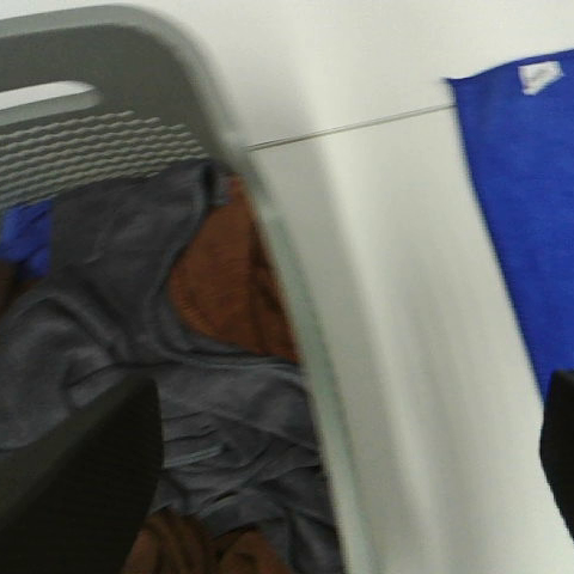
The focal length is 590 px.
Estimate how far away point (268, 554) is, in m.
0.35
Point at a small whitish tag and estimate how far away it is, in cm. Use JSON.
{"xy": [539, 74], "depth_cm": 44.3}
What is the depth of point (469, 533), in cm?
38.2
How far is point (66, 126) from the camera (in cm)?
31.8
